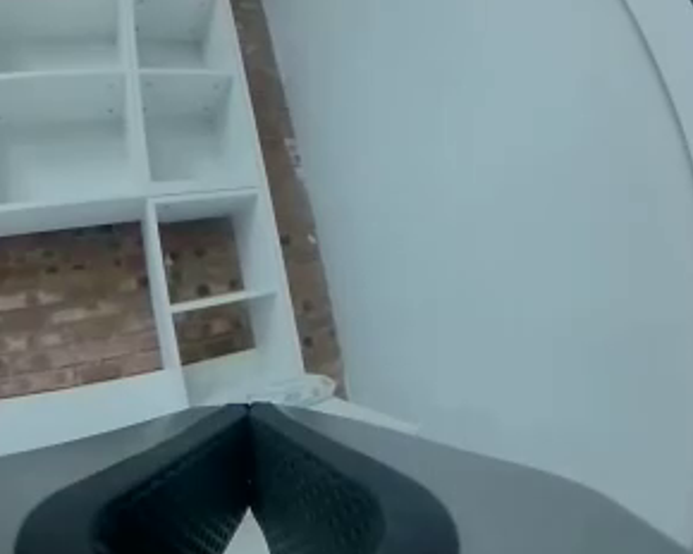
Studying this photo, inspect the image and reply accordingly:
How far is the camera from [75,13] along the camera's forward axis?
63.9 cm

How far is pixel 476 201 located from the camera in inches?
29.21

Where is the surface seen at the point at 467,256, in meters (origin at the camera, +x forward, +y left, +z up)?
(0.793, -0.264, 0.040)

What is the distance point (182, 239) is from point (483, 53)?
0.898m

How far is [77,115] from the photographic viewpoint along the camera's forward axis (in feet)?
2.356

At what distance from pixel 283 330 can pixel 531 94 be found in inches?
28.14

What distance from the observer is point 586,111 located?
0.527m

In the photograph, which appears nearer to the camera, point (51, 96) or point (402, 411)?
point (51, 96)

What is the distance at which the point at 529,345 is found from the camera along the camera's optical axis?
2.340 feet

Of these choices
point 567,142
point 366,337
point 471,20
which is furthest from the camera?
point 366,337

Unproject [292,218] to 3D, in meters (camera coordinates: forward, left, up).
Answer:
(1.190, 0.178, 0.196)

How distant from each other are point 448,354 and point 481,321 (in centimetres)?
13.7

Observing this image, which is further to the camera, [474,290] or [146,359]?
[146,359]

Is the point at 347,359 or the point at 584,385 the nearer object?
the point at 584,385

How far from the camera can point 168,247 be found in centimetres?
94.4

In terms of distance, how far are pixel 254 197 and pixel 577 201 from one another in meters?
0.674

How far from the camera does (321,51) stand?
3.277ft

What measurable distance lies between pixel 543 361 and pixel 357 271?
56.8 cm

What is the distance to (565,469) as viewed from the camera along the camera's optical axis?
68.2cm

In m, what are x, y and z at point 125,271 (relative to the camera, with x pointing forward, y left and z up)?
(0.871, 0.603, 0.002)

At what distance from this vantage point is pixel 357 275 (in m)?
1.101

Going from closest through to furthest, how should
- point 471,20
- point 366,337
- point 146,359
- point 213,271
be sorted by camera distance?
point 471,20
point 146,359
point 213,271
point 366,337

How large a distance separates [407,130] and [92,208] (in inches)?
29.88
